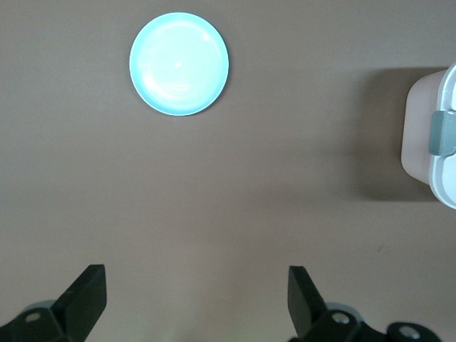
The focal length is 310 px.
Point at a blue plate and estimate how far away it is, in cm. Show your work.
Position in the image: (178, 54)
Edges: (179, 13), (179, 115)
Span in the image = 115 − 13 = 102 px
True span ≈ 18.5 cm
Depth = focal length × true span ÷ span in the image = 310 × 18.5 ÷ 102 = 56.2 cm
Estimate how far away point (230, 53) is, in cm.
58.3
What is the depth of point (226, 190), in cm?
63.0
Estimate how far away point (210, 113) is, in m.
0.605
